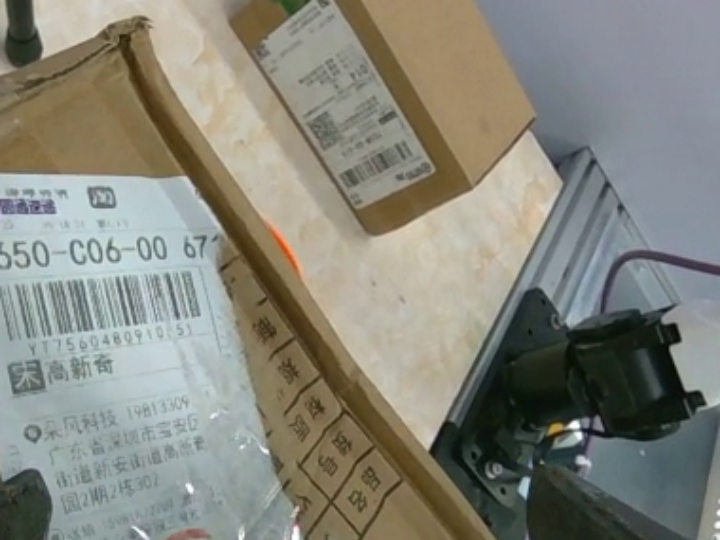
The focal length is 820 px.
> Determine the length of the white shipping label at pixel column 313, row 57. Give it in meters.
Somewhere around 0.129 meters.
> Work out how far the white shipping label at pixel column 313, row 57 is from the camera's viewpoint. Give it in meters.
0.525 meters, roughly.
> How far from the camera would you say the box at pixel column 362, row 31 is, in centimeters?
The box at pixel column 362, row 31 sits about 49.4 centimeters away.
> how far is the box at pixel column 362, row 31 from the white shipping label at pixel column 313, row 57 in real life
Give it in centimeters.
4.3 centimeters or so.
